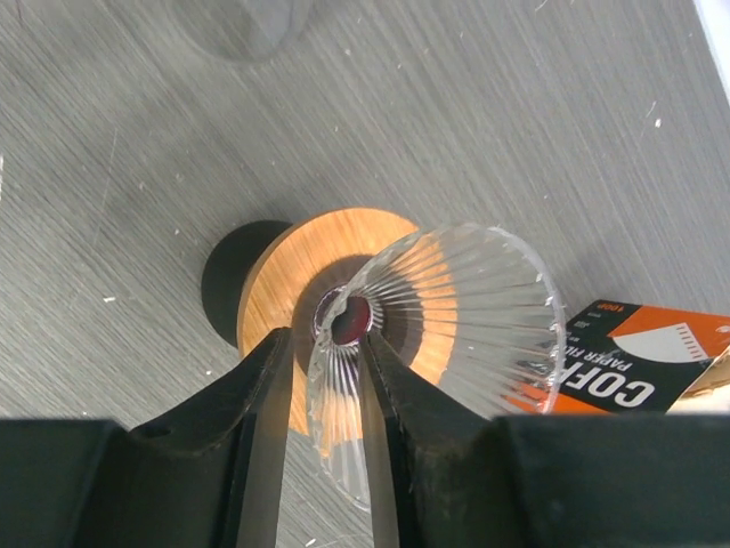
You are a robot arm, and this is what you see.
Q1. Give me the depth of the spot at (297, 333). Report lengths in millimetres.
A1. approx. 196 mm

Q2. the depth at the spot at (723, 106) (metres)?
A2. approx. 0.55 m

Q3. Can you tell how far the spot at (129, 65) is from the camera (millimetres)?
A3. approx. 285 mm

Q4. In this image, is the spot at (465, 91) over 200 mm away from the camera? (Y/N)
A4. Y

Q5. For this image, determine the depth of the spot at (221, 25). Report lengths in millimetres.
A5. approx. 307 mm

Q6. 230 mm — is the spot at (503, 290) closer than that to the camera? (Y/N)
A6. Y

